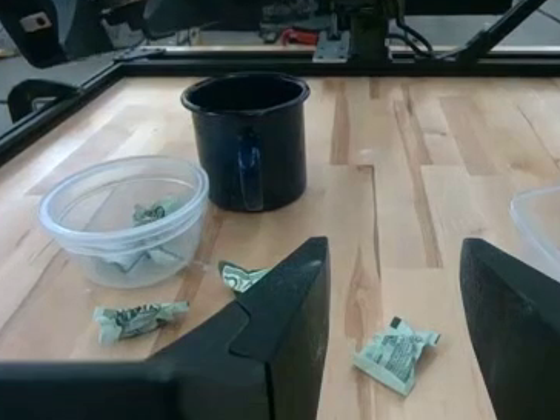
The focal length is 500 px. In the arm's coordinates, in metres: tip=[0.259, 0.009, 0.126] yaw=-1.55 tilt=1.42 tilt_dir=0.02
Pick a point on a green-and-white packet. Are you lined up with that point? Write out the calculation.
Green-and-white packet: pixel (386, 359)
Spot straight below the gripper: below the image
Offset right in the image: about 0.009 m
Offset up in the image: about 0.107 m
Image right, in the arm's axes = (cos(yaw), sin(yaw)) = (cos(-1.55), sin(-1.55)) = (0.021, -1.000)
Image up, in the arm's axes = (-sin(yaw), cos(yaw)) = (1.000, 0.021)
Move = offset right * image right + offset up * image up = 0.009 * (0.021, -1.000) + 0.107 * (1.000, 0.021) = (0.107, -0.007) m
Goal = tip + move = (0.259, 0.009) + (0.107, -0.007) = (0.366, 0.002) m
Distance to move = sqrt(0.107^2 + (-0.007)^2) = 0.107 m
Lined up (within 0.02 m)? 0.107 >= 0.02, so no
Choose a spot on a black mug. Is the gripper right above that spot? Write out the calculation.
Black mug: pixel (260, 174)
Spot straight below the gripper: below the image
Offset right in the image: about -0.085 m
Offset up in the image: about 0.266 m
Image right, in the arm's axes = (cos(yaw), sin(yaw)) = (cos(-1.55), sin(-1.55)) = (0.021, -1.000)
Image up, in the arm's axes = (-sin(yaw), cos(yaw)) = (1.000, 0.021)
Move = offset right * image right + offset up * image up = -0.085 * (0.021, -1.000) + 0.266 * (1.000, 0.021) = (0.264, 0.091) m
Goal = tip + move = (0.259, 0.009) + (0.264, 0.091) = (0.523, 0.100) m
Distance to move = sqrt(0.264^2 + 0.091^2) = 0.279 m
Lined up (within 0.02 m)? 0.279 >= 0.02, so no
